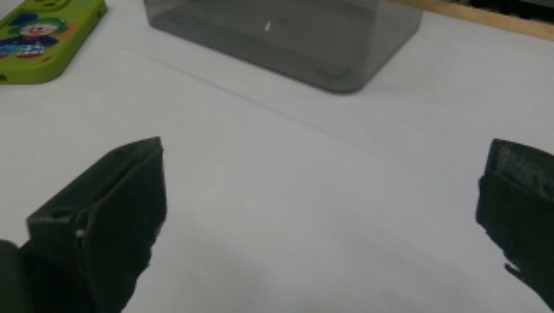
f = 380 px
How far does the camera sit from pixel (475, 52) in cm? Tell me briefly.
In this image, the depth of pixel (475, 52) is roughly 32.5 cm.

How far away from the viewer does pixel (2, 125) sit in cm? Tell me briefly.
Relative to the camera, pixel (2, 125) sits at a depth of 24.9 cm.

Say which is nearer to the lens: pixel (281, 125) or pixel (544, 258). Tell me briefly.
Between pixel (544, 258) and pixel (281, 125), the nearer to the camera turns out to be pixel (544, 258).

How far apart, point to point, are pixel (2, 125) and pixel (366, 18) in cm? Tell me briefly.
The vector from pixel (2, 125) to pixel (366, 18) has a length of 24.8 cm.

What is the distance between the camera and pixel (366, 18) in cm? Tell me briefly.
The depth of pixel (366, 18) is 23.7 cm.

